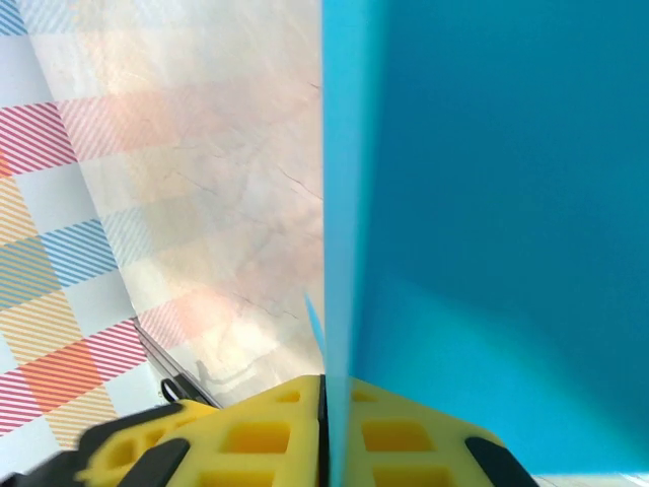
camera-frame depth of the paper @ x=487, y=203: 10 cm
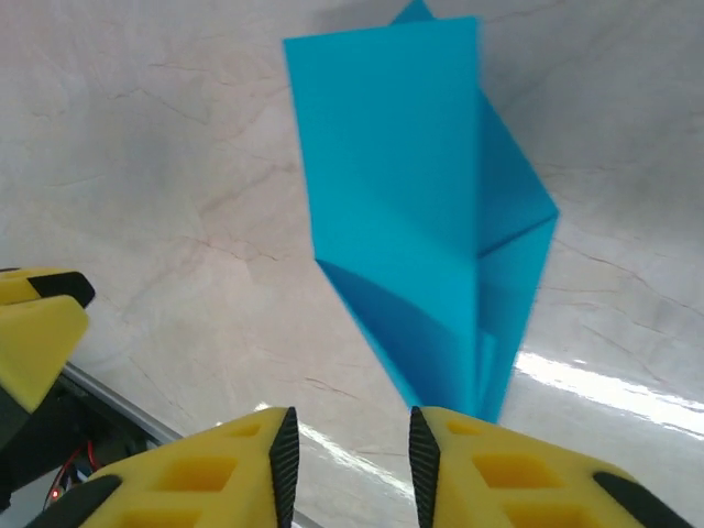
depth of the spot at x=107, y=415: 36 cm
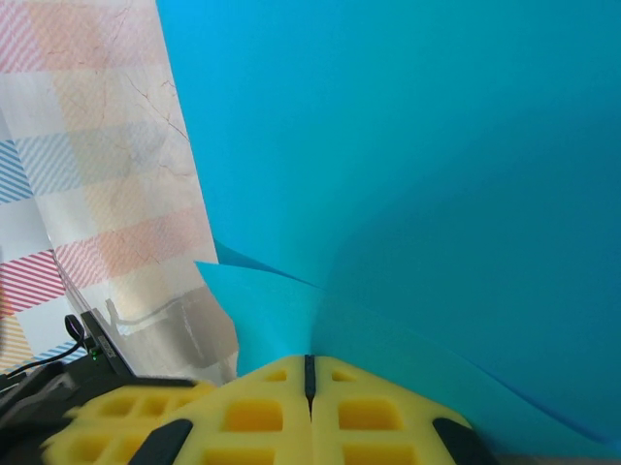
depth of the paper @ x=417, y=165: 5 cm
